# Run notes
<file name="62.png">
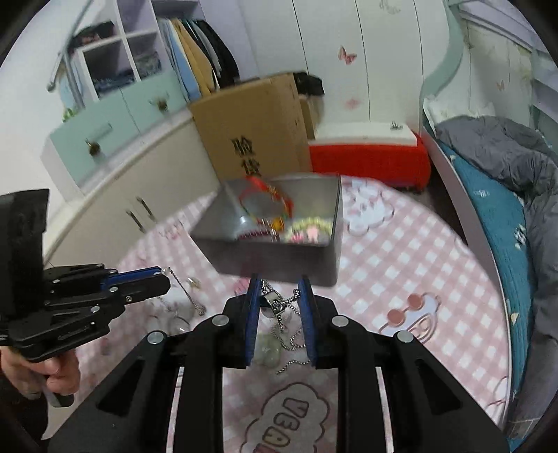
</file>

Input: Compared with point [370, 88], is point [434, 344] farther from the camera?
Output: no
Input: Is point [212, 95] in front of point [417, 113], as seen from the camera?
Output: yes
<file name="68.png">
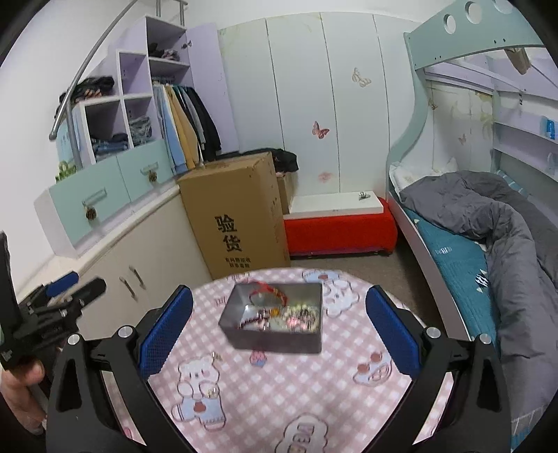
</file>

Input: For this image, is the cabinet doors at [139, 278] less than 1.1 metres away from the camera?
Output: yes
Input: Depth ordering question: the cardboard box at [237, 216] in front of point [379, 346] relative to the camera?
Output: no
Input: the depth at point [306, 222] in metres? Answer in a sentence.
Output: The camera is 1.381 metres from point [306, 222].
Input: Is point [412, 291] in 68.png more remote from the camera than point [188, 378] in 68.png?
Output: yes
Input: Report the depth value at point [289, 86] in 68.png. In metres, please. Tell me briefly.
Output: Approximately 1.279 metres.
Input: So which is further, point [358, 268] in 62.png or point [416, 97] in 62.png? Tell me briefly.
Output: point [416, 97] in 62.png
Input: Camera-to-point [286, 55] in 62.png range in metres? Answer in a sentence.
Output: Point [286, 55] in 62.png sits about 1.097 metres away.
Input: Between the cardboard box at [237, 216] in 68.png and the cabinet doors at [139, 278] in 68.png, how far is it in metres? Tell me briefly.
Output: Close to 0.547 metres.
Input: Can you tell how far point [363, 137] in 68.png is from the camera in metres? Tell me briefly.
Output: Approximately 1.368 metres.
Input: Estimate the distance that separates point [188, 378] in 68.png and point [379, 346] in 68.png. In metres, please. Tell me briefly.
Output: Just about 0.299 metres.
